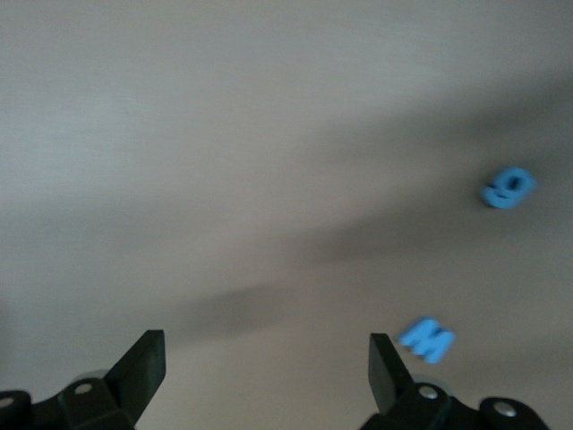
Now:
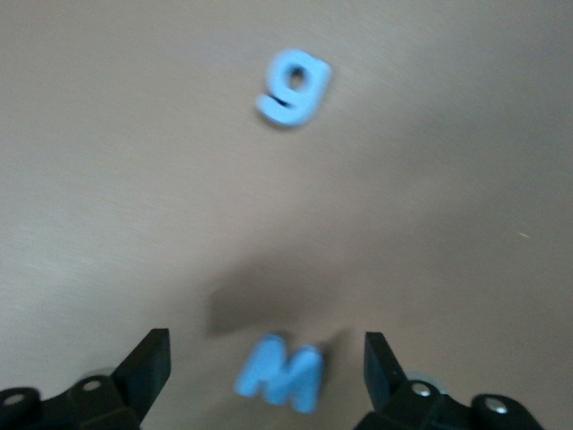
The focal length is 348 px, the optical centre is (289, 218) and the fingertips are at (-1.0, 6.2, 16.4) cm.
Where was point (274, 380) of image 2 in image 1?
[423, 341]
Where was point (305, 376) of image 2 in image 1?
[439, 343]
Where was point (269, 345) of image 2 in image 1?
[428, 322]
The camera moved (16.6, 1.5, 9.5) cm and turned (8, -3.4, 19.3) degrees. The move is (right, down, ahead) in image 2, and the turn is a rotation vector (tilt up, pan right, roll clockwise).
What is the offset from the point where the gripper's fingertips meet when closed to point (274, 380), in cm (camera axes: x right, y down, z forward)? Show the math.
In image 1: (423, 341)
Lens distortion: small
Without the rotation = (423, 341) rotated by (-8, 3.4, -19.3) degrees = (500, 342)
Shift in x = 500 - 274 = 226 px
Pixels from centre = 500 - 289 = 211 px
Depth = (focal length * move right - pixels from centre * move ahead) / shift = (348 * 16.6 - 211 * 9.5) / 226 = (5776.8 - 2004.5) / 226 = 3772.3 / 226 = 16.7 cm
Right of the camera = (x - centre x) * depth / focal length = (274 - 289) * 16.7 / 348 = -0.7 cm
Down from the camera = (y - centre y) * depth / focal length = (380 - 218) * 16.7 / 348 = 7.8 cm
Offset = (right, down, depth) - fingertips = (-0.7, 7.8, 16.7) - (-1.0, 6.2, 16.4) = (0.3, 1.6, 0.3) cm
Between the fingers? maybe
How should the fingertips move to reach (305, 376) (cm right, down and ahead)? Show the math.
In image 1: (439, 343)
Lens distortion: small
Without the rotation = (439, 343) rotated by (-8, 3.4, -19.3) degrees = (517, 338)
Shift in x = 517 - 305 = 212 px
Pixels from centre = 517 - 289 = 228 px
Depth = (focal length * move right - pixels from centre * move ahead) / shift = (348 * 16.6 - 228 * 9.5) / 212 = (5776.8 - 2166) / 212 = 3610.8 / 212 = 17.0 cm
Right of the camera = (x - centre x) * depth / focal length = (305 - 289) * 17.0 / 348 = 0.8 cm
Down from the camera = (y - centre y) * depth / focal length = (376 - 218) * 17.0 / 348 = 7.7 cm
Offset = (right, down, depth) - fingertips = (0.8, 7.7, 17.0) - (-1.0, 6.2, 16.4) = (1.8, 1.5, 0.6) cm
Between the fingers? maybe
